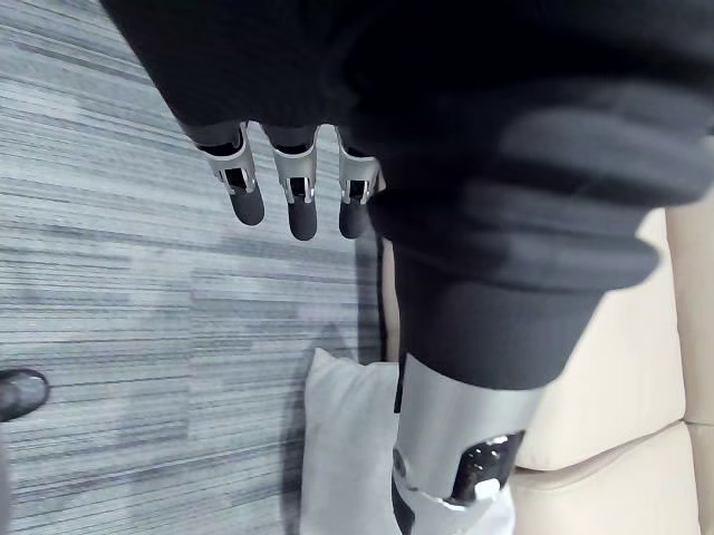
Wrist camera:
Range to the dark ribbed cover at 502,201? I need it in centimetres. 5.1 centimetres
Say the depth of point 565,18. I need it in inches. 1.5 inches
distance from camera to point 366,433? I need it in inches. 20.0 inches
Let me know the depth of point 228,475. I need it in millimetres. 558 millimetres
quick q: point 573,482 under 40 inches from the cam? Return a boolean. true
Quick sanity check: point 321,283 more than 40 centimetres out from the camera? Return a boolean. true
